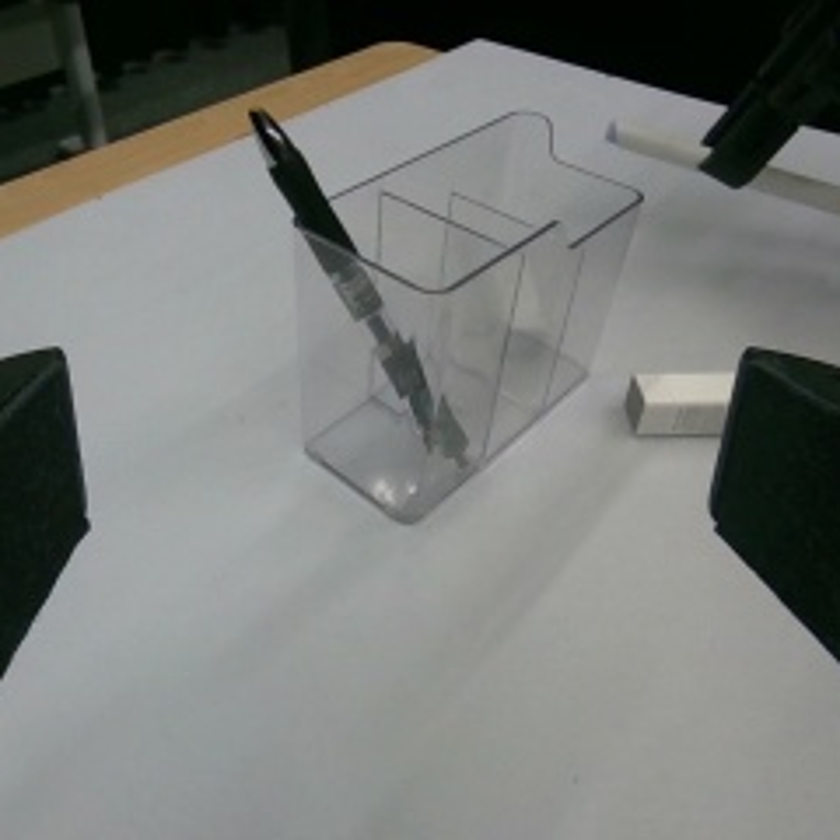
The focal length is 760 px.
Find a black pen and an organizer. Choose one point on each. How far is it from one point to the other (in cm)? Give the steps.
Black pen: at (288, 166), depth: about 22.5 cm
Organizer: at (474, 236), depth: about 24.4 cm
Gap in the image plane: about 6.0 cm
Depth gap = 24.4 - 22.5 = 1.9 cm
Total distance = sqrt(gap in the image plane^2 + depth gap^2) = sqrt(6.0^2 + 1.9^2) = 6.3 cm
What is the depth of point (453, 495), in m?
0.290
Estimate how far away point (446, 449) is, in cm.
26.3
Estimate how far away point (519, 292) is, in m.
0.241
